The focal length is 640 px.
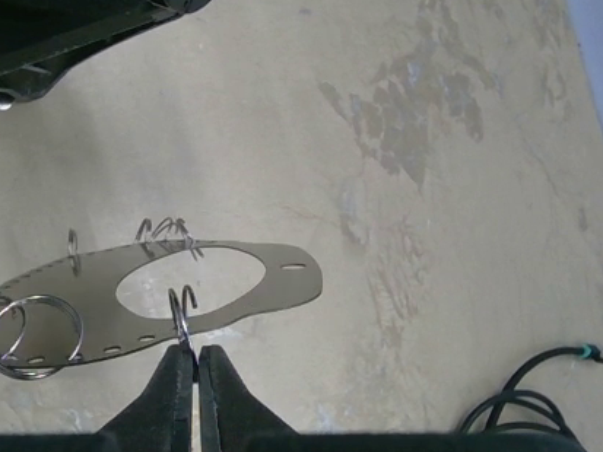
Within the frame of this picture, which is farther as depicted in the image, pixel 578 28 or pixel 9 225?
pixel 578 28

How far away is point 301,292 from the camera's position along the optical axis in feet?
1.413

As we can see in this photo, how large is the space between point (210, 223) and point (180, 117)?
0.227ft

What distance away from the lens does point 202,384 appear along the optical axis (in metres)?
0.111

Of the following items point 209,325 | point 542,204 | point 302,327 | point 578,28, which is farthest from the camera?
point 578,28

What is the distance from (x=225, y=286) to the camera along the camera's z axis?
39.6cm

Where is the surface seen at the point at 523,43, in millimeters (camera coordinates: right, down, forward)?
(200, -168, 616)

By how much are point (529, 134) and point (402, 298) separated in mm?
220

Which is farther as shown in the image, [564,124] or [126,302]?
[564,124]

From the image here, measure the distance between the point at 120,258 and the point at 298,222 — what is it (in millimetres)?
131

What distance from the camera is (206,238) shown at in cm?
39.2

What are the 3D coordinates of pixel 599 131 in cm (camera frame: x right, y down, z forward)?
(29.0, -9.3, 67.4)

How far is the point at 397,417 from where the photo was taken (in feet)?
1.541

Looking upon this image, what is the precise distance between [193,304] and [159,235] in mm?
46

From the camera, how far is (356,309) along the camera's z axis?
0.458 meters

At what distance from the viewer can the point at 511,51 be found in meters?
0.604

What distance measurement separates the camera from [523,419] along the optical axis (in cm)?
54.6
